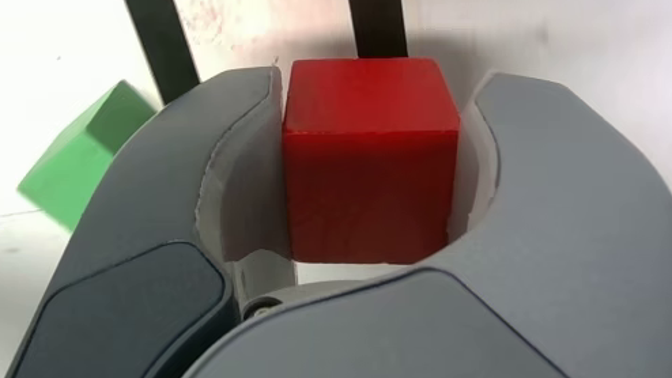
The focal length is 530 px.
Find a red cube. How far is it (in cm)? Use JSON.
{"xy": [370, 135], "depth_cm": 11.5}
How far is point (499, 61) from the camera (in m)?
0.196
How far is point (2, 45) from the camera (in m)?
0.205
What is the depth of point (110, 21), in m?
0.198
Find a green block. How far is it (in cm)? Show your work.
Location: (64, 176)
Edge pixels: (44, 209), (134, 90)
Span in the image = sqrt((134 - 44)**2 + (209 - 90)**2) = 149 px
Actual span ~ 5.5 cm
Depth = focal length * actual span / span in the image = 530 * 5.5 / 149 = 19.6 cm
